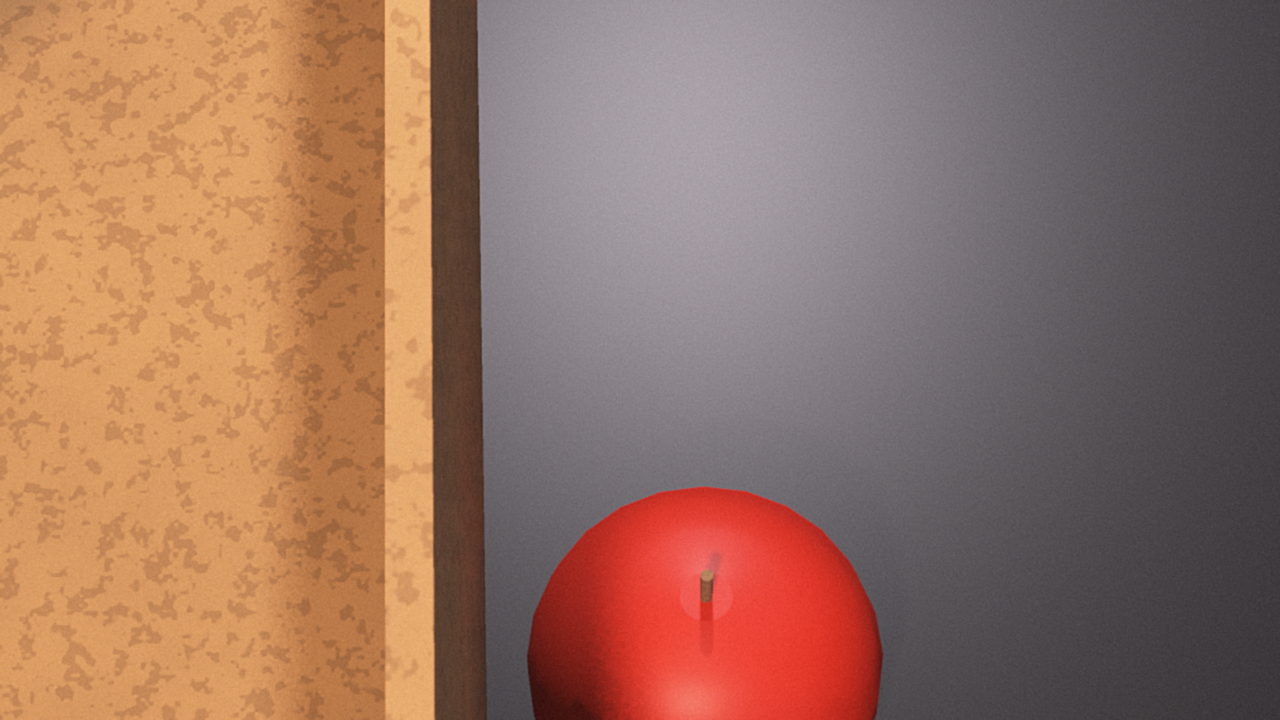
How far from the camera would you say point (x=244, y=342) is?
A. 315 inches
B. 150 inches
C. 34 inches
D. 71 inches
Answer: C.
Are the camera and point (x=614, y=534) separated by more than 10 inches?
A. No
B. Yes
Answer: B.
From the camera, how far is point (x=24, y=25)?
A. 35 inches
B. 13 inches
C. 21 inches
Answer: A.
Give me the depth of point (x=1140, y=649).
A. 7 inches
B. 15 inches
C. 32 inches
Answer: C.
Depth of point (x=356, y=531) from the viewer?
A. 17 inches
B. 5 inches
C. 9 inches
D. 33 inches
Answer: D.
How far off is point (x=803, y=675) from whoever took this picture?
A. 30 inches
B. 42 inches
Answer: A.
